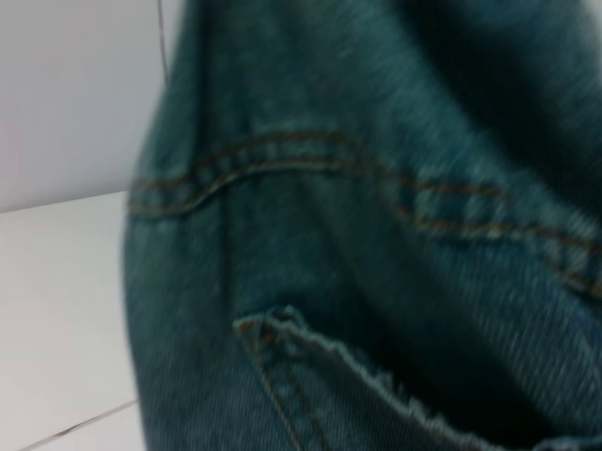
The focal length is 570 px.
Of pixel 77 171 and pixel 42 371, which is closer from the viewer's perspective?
pixel 42 371

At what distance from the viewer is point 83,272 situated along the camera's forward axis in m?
0.63

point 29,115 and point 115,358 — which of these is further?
point 29,115

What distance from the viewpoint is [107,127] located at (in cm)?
96.4

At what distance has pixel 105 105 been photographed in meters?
0.95

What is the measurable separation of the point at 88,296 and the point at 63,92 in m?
0.46

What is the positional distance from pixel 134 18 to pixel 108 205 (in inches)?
12.37

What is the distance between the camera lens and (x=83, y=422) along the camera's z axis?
0.38 m

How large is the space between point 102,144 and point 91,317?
512mm

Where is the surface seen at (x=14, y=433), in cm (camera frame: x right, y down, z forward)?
(-17.7, 13.0, 36.5)

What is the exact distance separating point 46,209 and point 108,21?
1.037 feet

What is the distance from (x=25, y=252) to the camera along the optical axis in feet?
2.30

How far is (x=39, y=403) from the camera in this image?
39.6cm

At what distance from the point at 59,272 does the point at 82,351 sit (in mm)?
195

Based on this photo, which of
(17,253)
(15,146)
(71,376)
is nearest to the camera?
(71,376)

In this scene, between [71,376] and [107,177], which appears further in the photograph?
[107,177]

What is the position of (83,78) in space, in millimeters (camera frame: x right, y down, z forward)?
(-335, -238, 915)

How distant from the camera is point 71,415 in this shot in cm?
38.2

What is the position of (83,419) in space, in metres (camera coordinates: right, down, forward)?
(-0.138, 0.125, 0.377)

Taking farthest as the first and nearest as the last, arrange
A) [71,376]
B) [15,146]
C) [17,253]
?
[15,146], [17,253], [71,376]

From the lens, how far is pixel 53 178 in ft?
3.00

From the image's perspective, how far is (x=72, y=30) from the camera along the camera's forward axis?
88.5 centimetres

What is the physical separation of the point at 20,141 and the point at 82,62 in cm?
15.7
